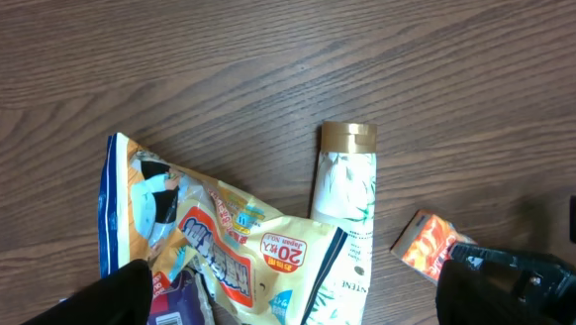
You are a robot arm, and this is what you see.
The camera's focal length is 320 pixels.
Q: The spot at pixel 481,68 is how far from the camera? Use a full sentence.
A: The camera sees the spot at pixel 481,68 at a depth of 318mm.
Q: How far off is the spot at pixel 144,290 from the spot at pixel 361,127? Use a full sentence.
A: The vector from the spot at pixel 361,127 to the spot at pixel 144,290 has a length of 214mm.
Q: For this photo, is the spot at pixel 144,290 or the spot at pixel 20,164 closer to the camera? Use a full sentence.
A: Looking at the spot at pixel 144,290 and the spot at pixel 20,164, the camera sits closer to the spot at pixel 144,290.
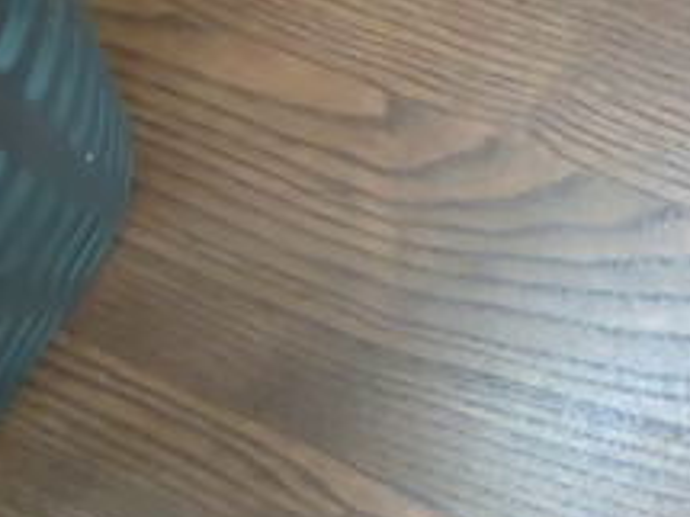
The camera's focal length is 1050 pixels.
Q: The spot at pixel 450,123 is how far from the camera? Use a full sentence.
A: The camera sees the spot at pixel 450,123 at a depth of 373mm.
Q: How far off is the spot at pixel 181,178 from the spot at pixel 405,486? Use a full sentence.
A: The vector from the spot at pixel 405,486 to the spot at pixel 181,178 has a length of 132mm.
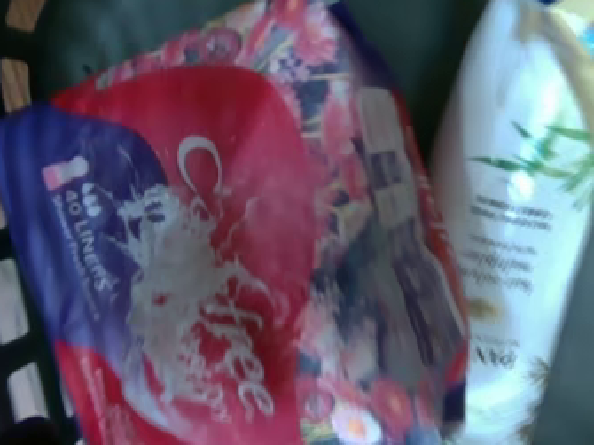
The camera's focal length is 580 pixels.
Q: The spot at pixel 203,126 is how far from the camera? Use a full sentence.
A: The camera sees the spot at pixel 203,126 at a depth of 159mm.
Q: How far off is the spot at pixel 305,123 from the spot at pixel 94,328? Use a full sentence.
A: The vector from the spot at pixel 94,328 to the spot at pixel 305,123 has a length of 87mm.
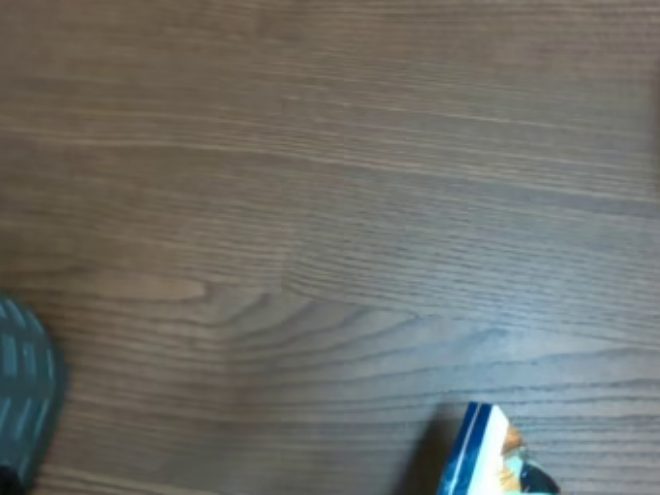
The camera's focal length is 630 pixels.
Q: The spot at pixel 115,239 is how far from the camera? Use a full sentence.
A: The camera sees the spot at pixel 115,239 at a depth of 410mm.
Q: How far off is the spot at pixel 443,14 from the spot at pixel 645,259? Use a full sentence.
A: The vector from the spot at pixel 645,259 to the spot at pixel 443,14 has a length of 211mm.
